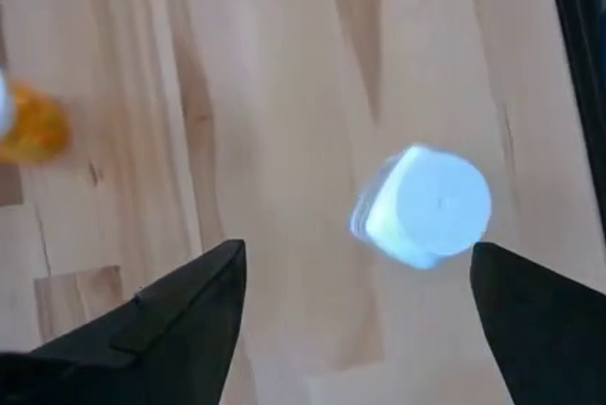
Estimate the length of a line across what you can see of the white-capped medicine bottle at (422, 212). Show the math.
Physical size ~ 4.7 cm
Endpoints: (398, 261), (452, 154)
Size in pixels = sqrt((452 - 398)**2 + (261 - 154)**2) = 120 px
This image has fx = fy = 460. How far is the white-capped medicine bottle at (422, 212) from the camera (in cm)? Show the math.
Distance from the camera = focal length * physical size / size in pixels = 460 * 4.7 / 120 = 18.0 cm
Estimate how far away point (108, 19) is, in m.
0.251
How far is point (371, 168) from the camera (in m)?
0.257
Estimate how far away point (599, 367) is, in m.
0.065
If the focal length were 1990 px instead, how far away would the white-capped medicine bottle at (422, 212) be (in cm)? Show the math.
Distance from the camera = focal length * physical size / size in pixels = 1990 * 4.7 / 120 = 77.9 cm
